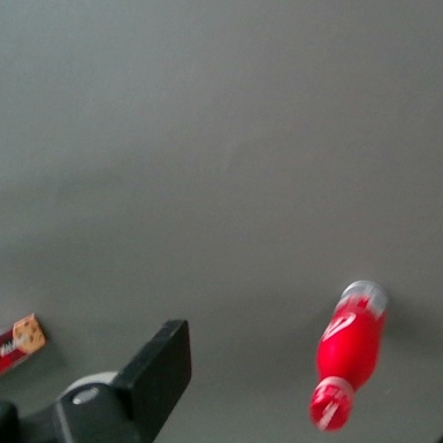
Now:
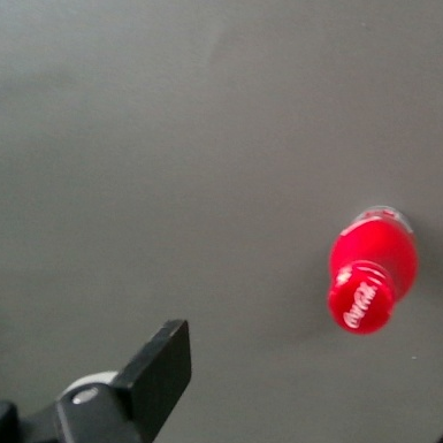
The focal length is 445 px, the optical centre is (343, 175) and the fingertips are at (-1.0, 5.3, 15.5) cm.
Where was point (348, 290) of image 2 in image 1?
[320, 407]
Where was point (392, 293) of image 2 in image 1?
[350, 401]
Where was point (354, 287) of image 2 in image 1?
[324, 405]
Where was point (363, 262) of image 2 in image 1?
[333, 380]
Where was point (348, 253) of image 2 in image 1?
[326, 363]
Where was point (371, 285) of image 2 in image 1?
[335, 402]
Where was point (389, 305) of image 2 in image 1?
[345, 415]
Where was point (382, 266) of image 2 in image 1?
[346, 380]
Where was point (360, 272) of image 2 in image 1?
[328, 395]
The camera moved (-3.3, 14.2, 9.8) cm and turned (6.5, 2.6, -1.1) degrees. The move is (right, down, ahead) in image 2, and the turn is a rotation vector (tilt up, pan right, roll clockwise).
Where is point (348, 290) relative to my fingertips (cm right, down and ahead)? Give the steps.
Match in image 1: (320, 407)
Lens distortion: small
Without the rotation = (320, 407) rotated by (-6.5, -2.6, 1.1) degrees = (292, 476)
Shift in y = 476 - 290 = 186 px
Pixels from centre = 476 - 175 = 301 px
Depth = (focal length · move down - pixels from centre · move ahead) / shift = (445 · 14.2 - 301 · 9.8) / 186 = (6319 - 2949.8) / 186 = 3369.2 / 186 = 18.1 cm
Right of the camera = (x - centre x) · depth / focal length = (348 - 343) · 18.1 / 445 = 0.2 cm
Down from the camera = (y - centre y) · depth / focal length = (290 - 175) · 18.1 / 445 = 4.7 cm
From the fingertips = (right, down, depth) - fingertips = (0.2, 4.7, 18.1) - (-1.0, 5.3, 15.5) = (1.2, -0.6, 2.6) cm
Would closing now pinch that exact spot? no
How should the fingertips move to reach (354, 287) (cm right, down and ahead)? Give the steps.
Match in image 1: (324, 405)
Lens distortion: small
Without the rotation = (324, 405) rotated by (-6.5, -2.6, 1.1) degrees = (296, 474)
Shift in y = 474 - 287 = 187 px
Pixels from centre = 474 - 175 = 299 px
Depth = (focal length · move down - pixels from centre · move ahead) / shift = (445 · 14.2 - 299 · 9.8) / 187 = (6319 - 2930.2) / 187 = 3388.8 / 187 = 18.1 cm
Right of the camera = (x - centre x) · depth / focal length = (354 - 343) · 18.1 / 445 = 0.4 cm
Down from the camera = (y - centre y) · depth / focal length = (287 - 175) · 18.1 / 445 = 4.6 cm
From the fingertips = (right, down, depth) - fingertips = (0.4, 4.6, 18.1) - (-1.0, 5.3, 15.5) = (1.4, -0.7, 2.6) cm
Would closing now pinch that exact spot? no
